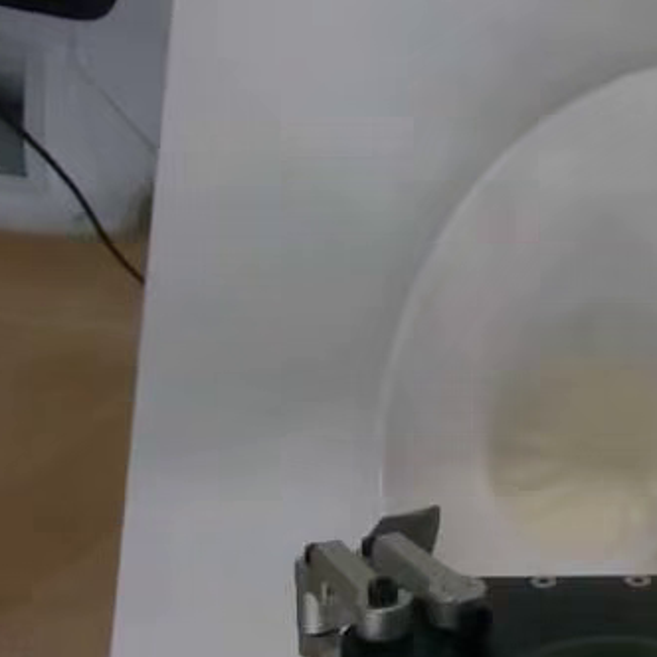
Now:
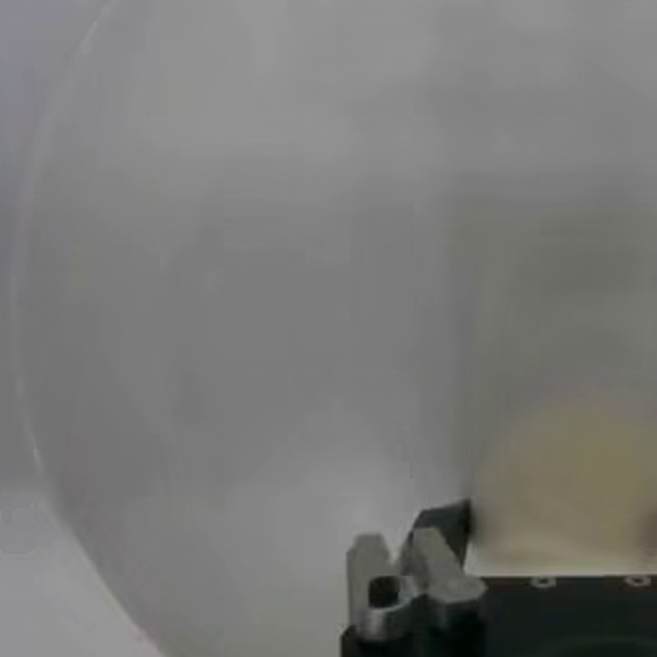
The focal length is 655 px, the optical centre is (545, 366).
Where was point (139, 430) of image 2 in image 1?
[435, 482]
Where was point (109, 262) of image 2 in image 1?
[445, 356]
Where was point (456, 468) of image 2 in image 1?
[650, 545]
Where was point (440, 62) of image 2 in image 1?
out of view
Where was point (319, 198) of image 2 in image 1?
[592, 322]
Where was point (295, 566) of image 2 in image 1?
hidden
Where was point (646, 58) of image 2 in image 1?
out of view
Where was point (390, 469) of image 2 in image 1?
[602, 539]
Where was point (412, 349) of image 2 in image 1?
[637, 448]
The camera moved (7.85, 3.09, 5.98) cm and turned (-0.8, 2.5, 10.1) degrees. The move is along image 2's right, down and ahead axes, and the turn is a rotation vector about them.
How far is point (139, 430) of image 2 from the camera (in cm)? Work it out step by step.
Same point in image 1: (435, 482)
Lens distortion: small
Without the rotation = (435, 482) rotated by (0.8, -2.5, -10.1) degrees = (427, 494)
Disparity in x = 427 − 139 = 288 px
Pixels from centre = 427 − 545 = -118 px
Depth = (focal length × move right − pixels from centre × move ahead) / disparity = (655 × 7.85 − (-118) × 5.98) / 288 = (5141.75 − (-705.64)) / 288 = 5847.39 / 288 = 20.3 cm
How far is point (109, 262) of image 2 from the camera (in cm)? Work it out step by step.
Same point in image 1: (445, 356)
Lens distortion: small
Without the rotation = (445, 356) rotated by (0.8, -2.5, -10.1) degrees = (415, 367)
Disparity in x = 415 − 109 = 306 px
Pixels from centre = 415 − 545 = -130 px
Depth = (focal length × move right − pixels from centre × move ahead) / disparity = (655 × 7.85 − (-130) × 5.98) / 306 = (5141.75 − (-777.4)) / 306 = 5919.15 / 306 = 19.3 cm
